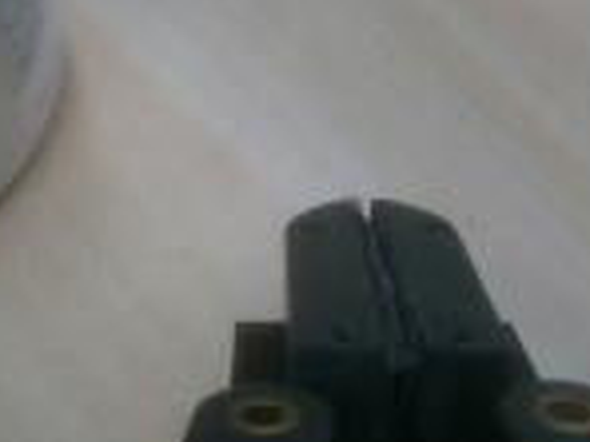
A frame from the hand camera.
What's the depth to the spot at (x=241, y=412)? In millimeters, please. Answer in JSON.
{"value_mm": 74}

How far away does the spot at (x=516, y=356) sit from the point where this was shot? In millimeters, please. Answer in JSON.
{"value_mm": 82}

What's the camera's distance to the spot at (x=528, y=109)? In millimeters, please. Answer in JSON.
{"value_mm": 146}

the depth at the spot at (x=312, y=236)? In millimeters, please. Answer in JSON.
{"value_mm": 100}

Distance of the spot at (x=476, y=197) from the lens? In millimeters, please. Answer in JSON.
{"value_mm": 140}

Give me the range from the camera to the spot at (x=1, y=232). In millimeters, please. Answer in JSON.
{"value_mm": 138}

